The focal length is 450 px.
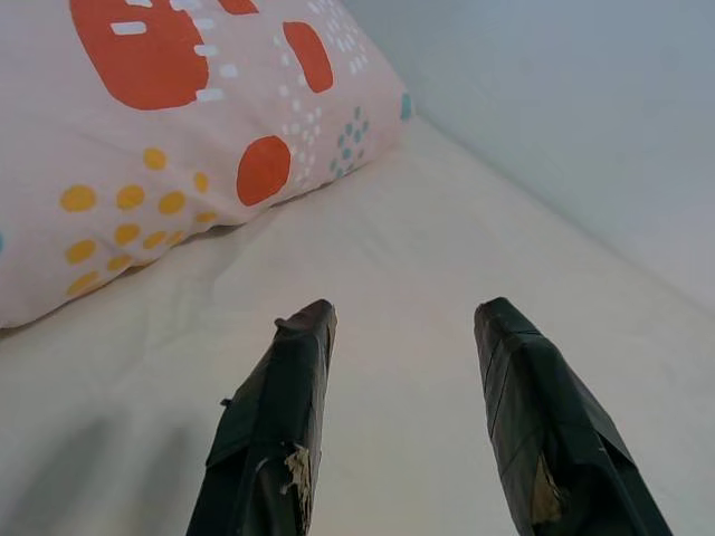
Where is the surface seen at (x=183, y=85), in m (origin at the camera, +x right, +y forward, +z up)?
(-0.097, 0.252, 0.100)

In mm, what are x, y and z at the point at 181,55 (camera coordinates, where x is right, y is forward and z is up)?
(-99, 253, 117)

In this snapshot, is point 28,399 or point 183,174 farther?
point 183,174

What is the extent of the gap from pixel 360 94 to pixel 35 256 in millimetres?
344

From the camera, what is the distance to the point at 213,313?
0.274 meters

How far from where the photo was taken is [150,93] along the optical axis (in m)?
0.233

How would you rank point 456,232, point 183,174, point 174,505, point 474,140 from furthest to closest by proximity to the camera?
point 474,140
point 456,232
point 183,174
point 174,505

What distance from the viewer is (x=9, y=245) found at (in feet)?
0.609

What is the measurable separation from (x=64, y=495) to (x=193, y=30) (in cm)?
24.5

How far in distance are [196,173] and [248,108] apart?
61 mm

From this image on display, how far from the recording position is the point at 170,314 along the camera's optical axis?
10.24 inches

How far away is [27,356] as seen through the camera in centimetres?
20.8

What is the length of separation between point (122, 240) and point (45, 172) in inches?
2.40

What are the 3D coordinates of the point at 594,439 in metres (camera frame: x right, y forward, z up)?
(0.035, 0.066, -0.026)

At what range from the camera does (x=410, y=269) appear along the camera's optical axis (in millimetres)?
413

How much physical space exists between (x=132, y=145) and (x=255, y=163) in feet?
0.357

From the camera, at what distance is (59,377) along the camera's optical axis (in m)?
0.207

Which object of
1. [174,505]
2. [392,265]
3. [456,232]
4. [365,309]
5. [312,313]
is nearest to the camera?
[312,313]

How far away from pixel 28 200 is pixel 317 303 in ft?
0.490

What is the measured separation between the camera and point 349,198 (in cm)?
45.4

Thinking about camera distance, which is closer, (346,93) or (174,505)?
(174,505)

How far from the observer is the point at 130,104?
8.78 inches
